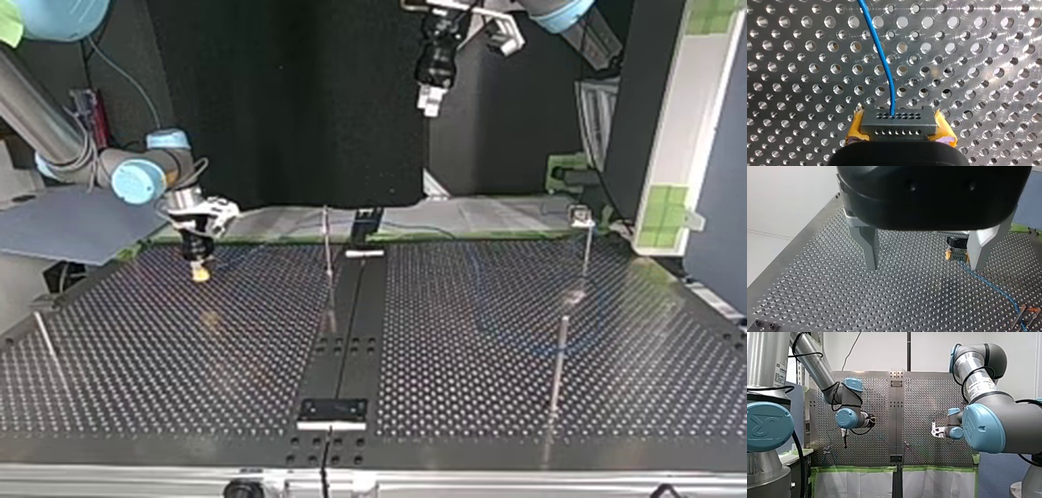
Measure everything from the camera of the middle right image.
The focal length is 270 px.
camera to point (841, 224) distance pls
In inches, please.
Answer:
~36.3 inches.
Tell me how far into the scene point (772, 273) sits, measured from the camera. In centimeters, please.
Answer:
~69.4 centimeters.
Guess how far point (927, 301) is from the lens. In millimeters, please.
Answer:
~665 millimeters.
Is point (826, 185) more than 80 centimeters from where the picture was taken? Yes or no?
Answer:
Yes.
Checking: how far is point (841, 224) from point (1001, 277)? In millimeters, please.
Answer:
~543 millimeters.
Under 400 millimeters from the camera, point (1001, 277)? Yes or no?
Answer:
No.
